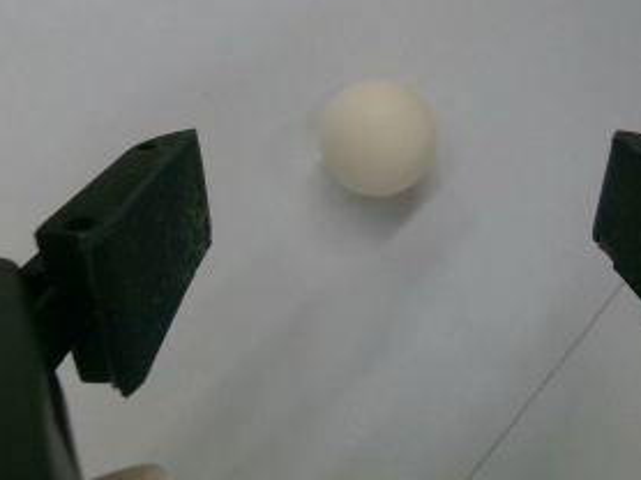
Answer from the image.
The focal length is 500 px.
Quick one: is the white ball at (379, 123) under 60 mm wide? Answer yes or no. -> yes
Give me the depth of the white ball at (379, 123). In millimeters, please. Answer in a sentence. -> The white ball at (379, 123) is at a depth of 155 mm.
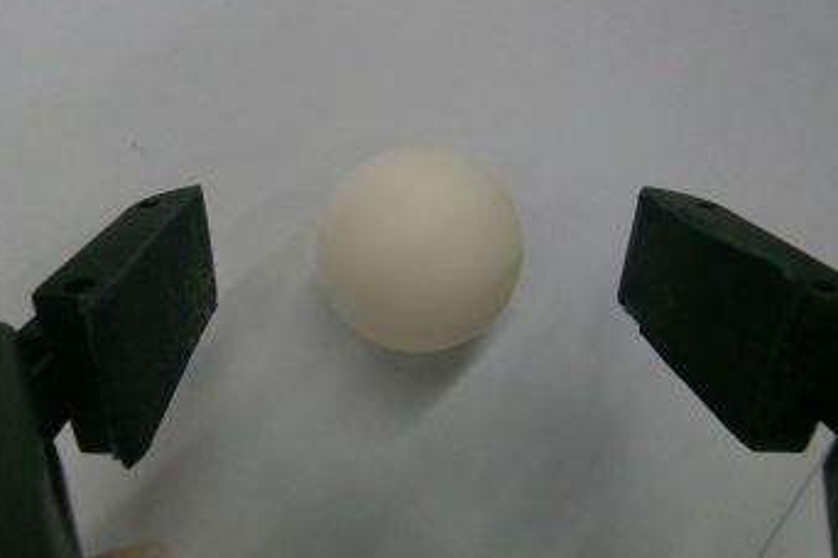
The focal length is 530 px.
Give me the depth of the white ball. In millimeters, please. Answer in a sentence. -> The white ball is at a depth of 87 mm.
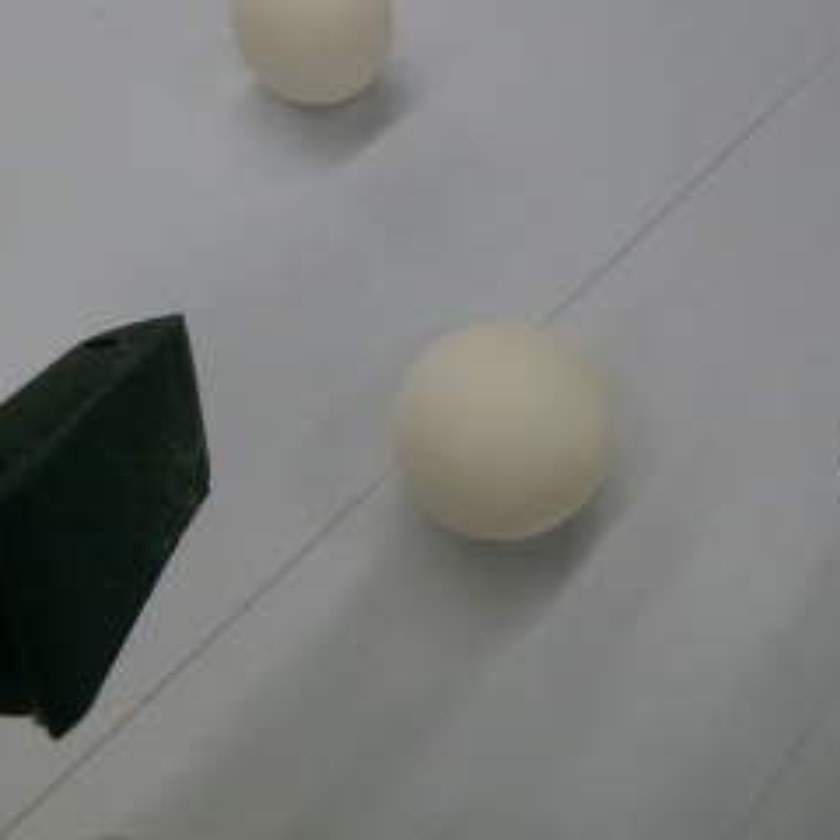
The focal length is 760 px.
Give me the depth of the white ball at (502, 404). In millimeters, please. Answer in a sentence. -> The white ball at (502, 404) is at a depth of 124 mm.
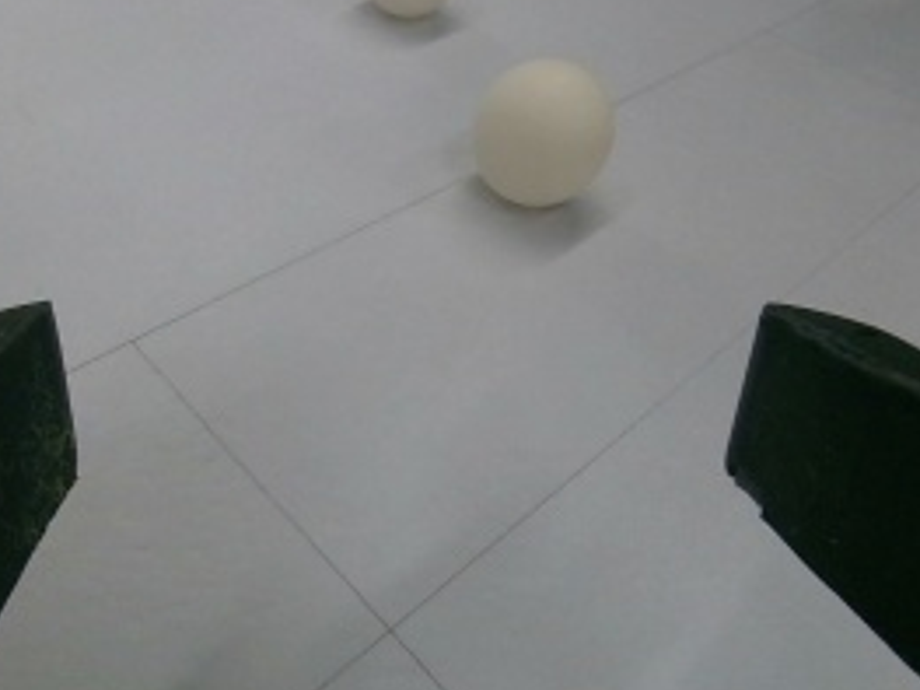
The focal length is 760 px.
Give me the depth of the white ball at (547, 117). In millimeters, please. Answer in a sentence. -> The white ball at (547, 117) is at a depth of 202 mm.
